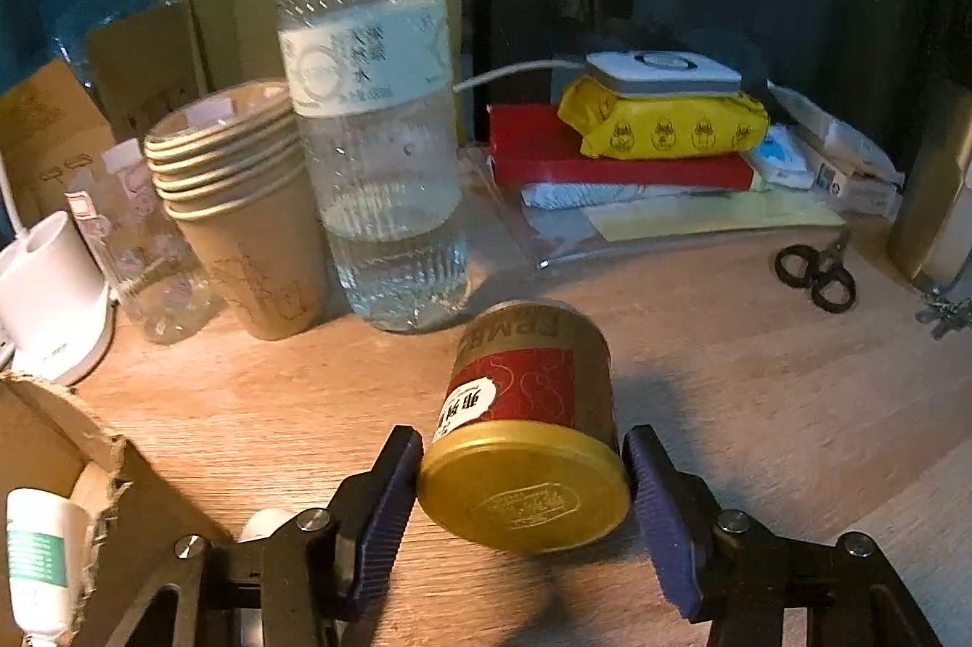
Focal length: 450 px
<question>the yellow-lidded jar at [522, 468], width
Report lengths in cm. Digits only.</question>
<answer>4.5</answer>
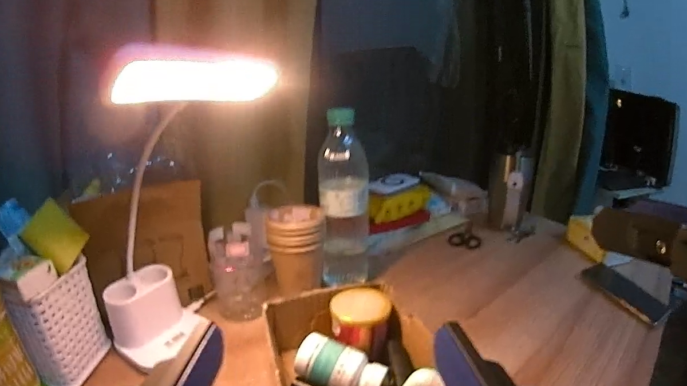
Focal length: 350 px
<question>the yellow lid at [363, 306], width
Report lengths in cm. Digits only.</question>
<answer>5.7</answer>
